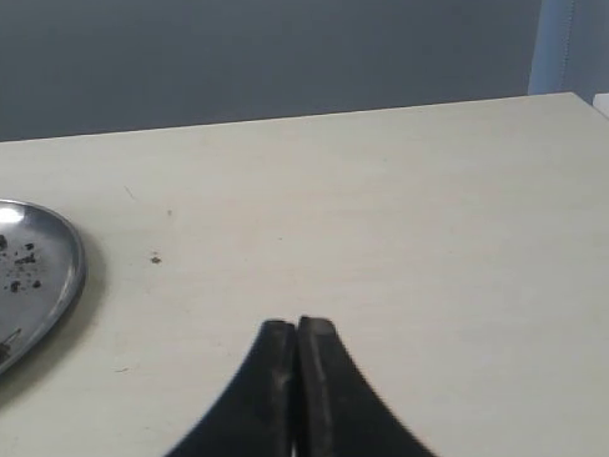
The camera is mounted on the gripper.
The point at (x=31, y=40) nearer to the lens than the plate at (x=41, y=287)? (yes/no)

no

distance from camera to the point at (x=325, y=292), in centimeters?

42.6 cm

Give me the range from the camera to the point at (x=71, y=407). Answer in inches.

14.1 in

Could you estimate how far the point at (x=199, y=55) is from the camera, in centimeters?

88.5 cm

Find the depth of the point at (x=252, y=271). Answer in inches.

17.7 in

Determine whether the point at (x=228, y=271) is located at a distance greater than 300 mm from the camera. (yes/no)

yes

